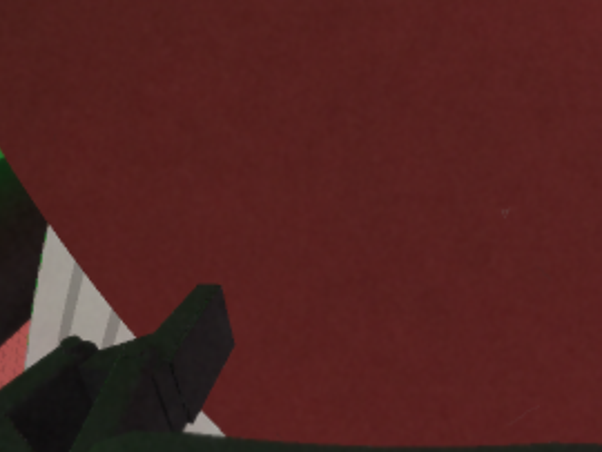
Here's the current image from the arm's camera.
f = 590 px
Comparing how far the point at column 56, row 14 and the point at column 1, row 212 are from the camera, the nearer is the point at column 56, row 14.
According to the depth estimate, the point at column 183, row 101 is 6.8in from the camera.
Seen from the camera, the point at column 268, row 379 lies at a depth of 8.3in.
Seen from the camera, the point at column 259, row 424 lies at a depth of 8.8in.
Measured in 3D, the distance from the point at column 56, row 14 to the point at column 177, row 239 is 3.3in.
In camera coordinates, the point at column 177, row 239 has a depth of 7.7in.
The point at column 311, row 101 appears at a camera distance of 6.4in.
